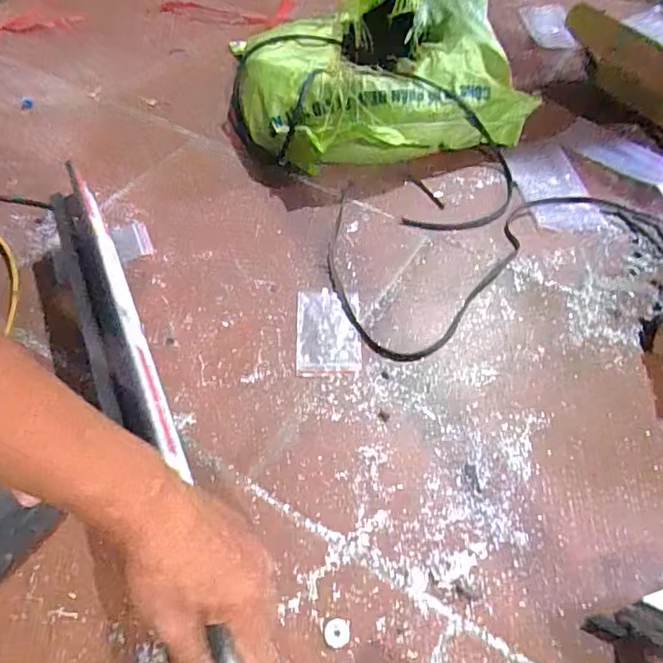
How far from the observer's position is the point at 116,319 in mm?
507

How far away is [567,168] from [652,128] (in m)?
0.185

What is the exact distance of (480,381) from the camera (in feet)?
1.901

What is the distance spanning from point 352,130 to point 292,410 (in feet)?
1.297

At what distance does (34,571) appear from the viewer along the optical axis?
0.452 metres

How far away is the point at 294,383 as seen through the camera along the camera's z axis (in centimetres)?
57.4

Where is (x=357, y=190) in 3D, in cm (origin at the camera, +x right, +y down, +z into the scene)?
(3.6, -19.8, 77.1)

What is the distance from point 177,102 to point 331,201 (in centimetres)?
34.1

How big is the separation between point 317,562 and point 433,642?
4.29 inches

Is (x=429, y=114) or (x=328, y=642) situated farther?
(x=429, y=114)

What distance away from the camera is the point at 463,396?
0.569 metres

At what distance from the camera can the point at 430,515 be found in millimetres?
491

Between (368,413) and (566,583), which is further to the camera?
(368,413)

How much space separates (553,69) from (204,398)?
3.031 ft

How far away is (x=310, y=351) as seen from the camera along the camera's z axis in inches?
23.54

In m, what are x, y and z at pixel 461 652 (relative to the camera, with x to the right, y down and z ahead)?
(0.101, 0.249, 0.426)

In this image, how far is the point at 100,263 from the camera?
1.817 feet

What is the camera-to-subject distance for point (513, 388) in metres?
0.574

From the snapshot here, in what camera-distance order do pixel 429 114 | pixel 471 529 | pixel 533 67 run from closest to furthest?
pixel 471 529 < pixel 429 114 < pixel 533 67

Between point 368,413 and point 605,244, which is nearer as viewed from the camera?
point 368,413

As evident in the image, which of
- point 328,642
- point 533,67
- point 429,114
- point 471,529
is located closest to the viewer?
point 328,642

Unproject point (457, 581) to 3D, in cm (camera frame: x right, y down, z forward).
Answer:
(10.5, 20.8, 45.7)

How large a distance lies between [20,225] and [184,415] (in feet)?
1.243
